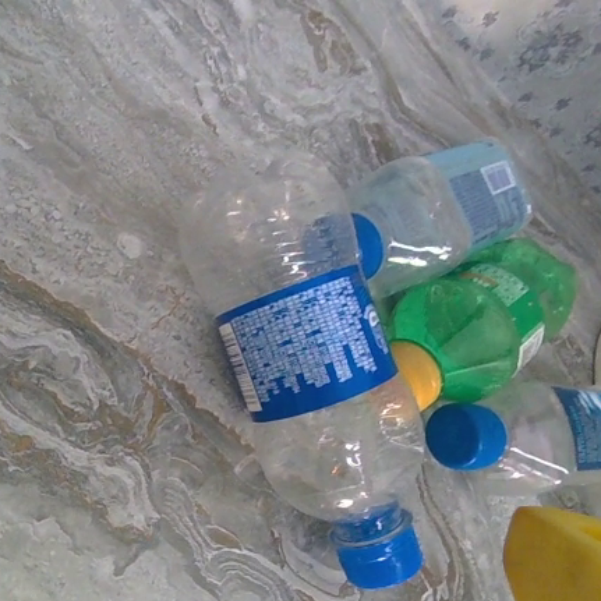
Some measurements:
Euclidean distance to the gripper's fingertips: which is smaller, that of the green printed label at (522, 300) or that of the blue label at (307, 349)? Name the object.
blue label
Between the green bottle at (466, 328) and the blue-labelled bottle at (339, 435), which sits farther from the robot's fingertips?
green bottle
